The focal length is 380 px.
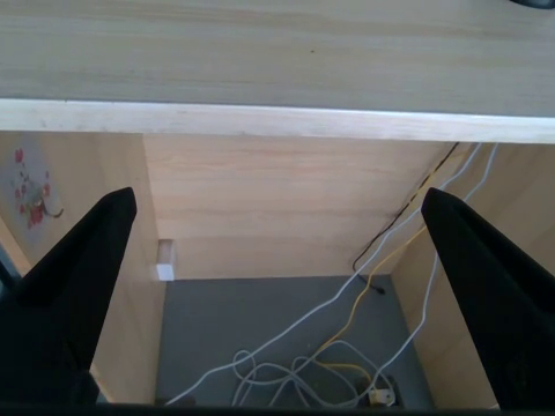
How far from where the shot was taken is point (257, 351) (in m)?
1.041

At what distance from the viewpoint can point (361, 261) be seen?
119.3 centimetres

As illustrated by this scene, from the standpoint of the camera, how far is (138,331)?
0.735m

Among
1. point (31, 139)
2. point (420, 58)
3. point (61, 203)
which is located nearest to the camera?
point (420, 58)

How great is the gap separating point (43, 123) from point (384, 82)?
187mm

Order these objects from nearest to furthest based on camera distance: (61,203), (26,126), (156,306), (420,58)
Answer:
1. (26,126)
2. (420,58)
3. (61,203)
4. (156,306)

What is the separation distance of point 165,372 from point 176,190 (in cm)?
49.0

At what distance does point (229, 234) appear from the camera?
101.7 cm

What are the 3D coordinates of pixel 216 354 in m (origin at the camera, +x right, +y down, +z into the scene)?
(-0.167, 0.403, 1.020)

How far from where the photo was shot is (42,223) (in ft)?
1.057

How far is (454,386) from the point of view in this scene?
960 mm

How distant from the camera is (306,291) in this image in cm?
117.4

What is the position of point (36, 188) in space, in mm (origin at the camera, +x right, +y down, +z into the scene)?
(-207, -16, 312)

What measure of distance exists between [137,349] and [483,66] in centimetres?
72.4

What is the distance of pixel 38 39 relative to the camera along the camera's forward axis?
0.213 m

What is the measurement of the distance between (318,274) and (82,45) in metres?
1.083

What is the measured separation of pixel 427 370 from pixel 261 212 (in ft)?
2.099

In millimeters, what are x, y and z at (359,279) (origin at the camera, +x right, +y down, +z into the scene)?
(258, 230, 1224)

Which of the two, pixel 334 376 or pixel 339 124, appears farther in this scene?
pixel 334 376

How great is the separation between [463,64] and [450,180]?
0.758 meters

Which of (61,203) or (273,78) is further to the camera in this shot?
(61,203)

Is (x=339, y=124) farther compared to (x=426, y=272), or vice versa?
(x=426, y=272)

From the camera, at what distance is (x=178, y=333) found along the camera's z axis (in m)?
1.039
